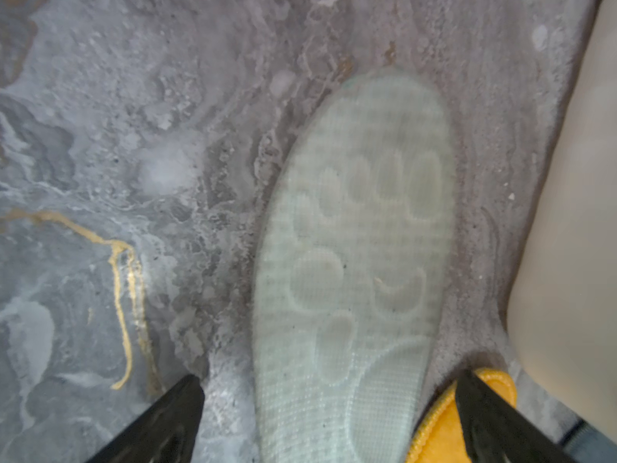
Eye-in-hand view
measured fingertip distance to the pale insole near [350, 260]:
4.5 cm.
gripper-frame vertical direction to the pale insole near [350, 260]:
Up.
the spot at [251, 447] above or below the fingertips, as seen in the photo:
Below.
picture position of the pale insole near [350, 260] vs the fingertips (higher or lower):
Higher.
